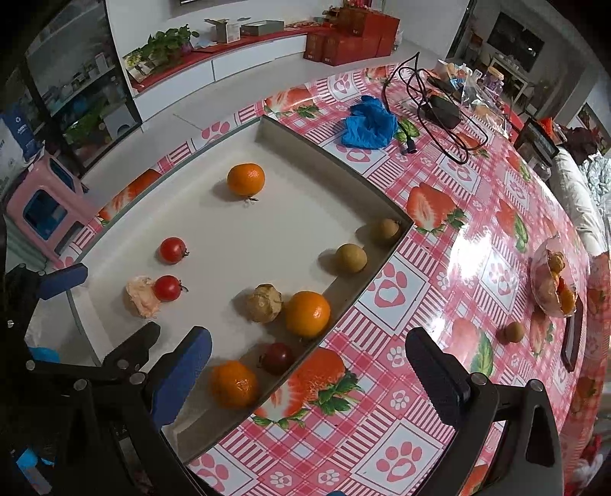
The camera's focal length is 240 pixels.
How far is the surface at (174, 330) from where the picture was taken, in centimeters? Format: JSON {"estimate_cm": 16.9}
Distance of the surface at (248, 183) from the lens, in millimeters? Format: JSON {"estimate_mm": 201}
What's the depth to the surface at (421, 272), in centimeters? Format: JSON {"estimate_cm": 21.5}
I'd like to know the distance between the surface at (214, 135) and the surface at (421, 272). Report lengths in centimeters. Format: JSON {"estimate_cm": 27.4}
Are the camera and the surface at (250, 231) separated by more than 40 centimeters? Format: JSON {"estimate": false}
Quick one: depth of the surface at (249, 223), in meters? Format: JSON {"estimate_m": 0.213}
